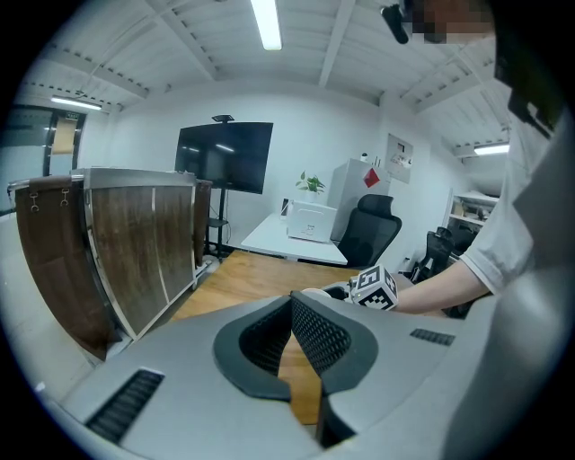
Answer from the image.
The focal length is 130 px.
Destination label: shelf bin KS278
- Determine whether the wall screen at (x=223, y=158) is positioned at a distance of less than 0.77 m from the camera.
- nope
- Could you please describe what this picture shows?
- The picture shows a bright office seen through a wide-angle lens, with a gripper in front of a wooden table, a person standing on the right, and a large dark screen, a white desk, a black chair and a green plant in the background.
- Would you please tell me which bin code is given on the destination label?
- The bin code given is KS278.
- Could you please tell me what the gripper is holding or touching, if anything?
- The gripper does not appear to be holding anything between its jaws.
